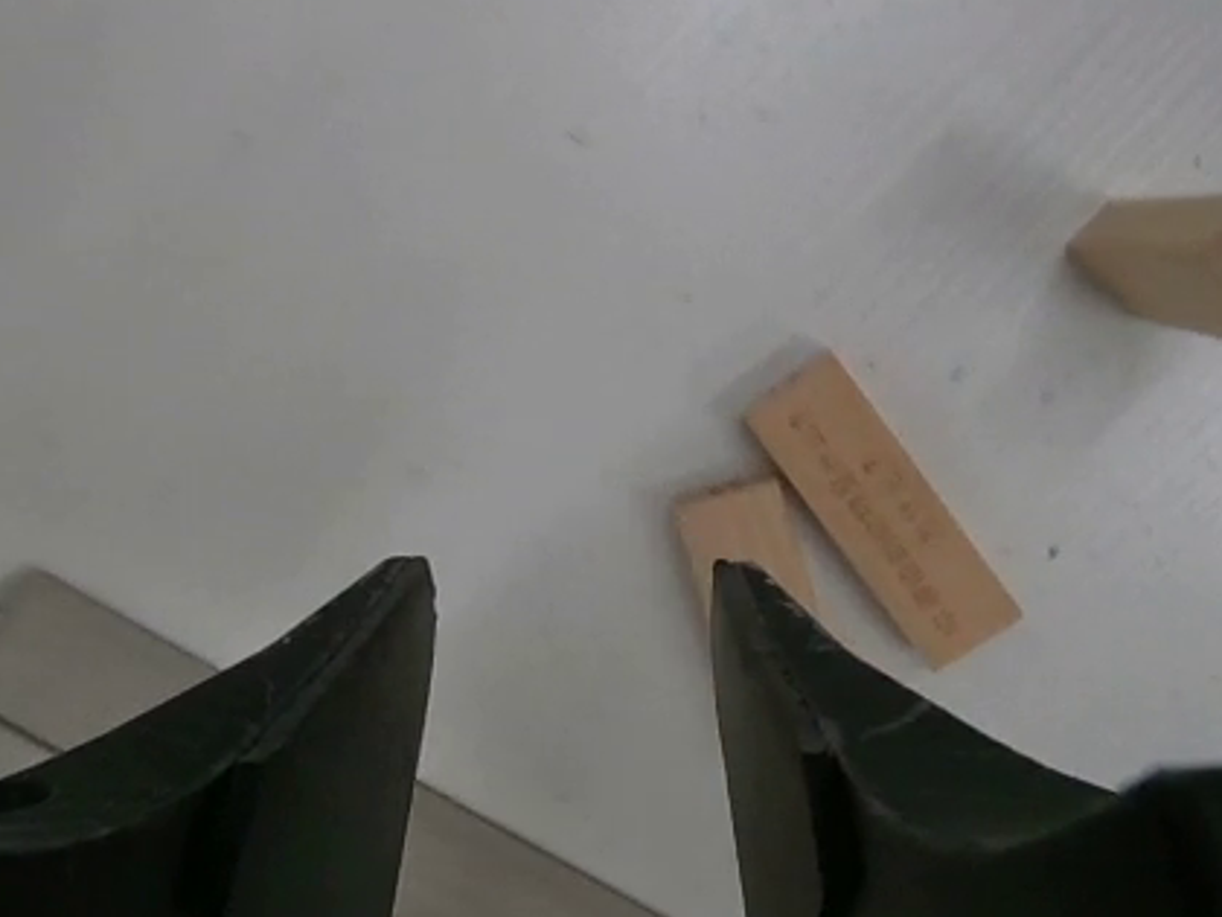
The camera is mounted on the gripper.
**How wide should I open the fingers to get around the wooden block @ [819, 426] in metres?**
0.024

